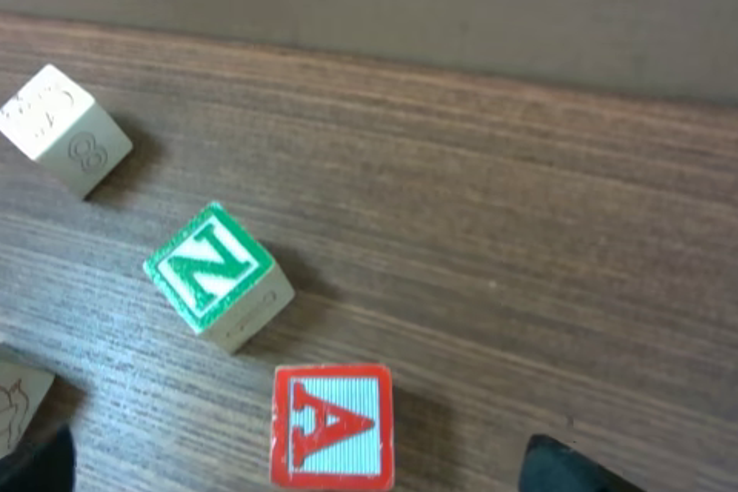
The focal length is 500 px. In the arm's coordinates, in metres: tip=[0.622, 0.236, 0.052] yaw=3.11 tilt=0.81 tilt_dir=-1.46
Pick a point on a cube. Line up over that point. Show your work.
Cube: at (334, 426)
Spot straight below the gripper: (314, 460)
Offset right in the picture ≈ 0.005 m
Offset up in the picture ≈ 0.007 m
Picture right, in the arm's axes = (cos(yaw), sin(yaw)) = (cos(3.11), sin(3.11)) = (-1.000, 0.032)
Picture up, in the arm's axes = (-sin(yaw), cos(yaw)) = (-0.032, -1.000)
Move = offset right × picture right + offset up × picture up = 0.005 × (-1.000, 0.032) + 0.007 × (-0.032, -1.000) = (-0.005, -0.007) m
Goal = tip + move = (0.622, 0.236) + (-0.005, -0.007) = (0.617, 0.229) m
Length of the move = √((-0.005)² + (-0.007)²) = 0.009 m
Already lined up (within 0.02 m)? 0.009 < 0.02, so yes
